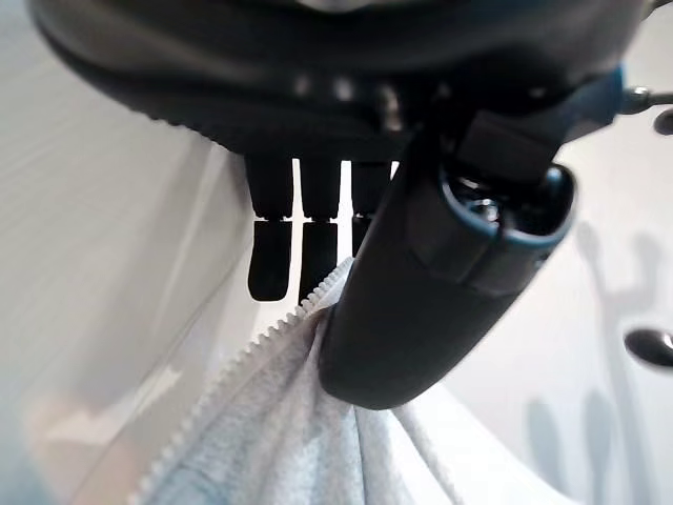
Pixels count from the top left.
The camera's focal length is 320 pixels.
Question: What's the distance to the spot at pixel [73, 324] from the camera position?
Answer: 0.092 meters

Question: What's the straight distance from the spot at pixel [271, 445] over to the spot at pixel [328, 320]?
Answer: 0.033 meters

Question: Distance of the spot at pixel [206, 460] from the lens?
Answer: 0.076 meters

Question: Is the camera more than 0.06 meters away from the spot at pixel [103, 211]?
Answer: yes

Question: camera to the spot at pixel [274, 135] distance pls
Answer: 0.078 meters

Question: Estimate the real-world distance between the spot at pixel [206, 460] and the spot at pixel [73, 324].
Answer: 0.057 meters

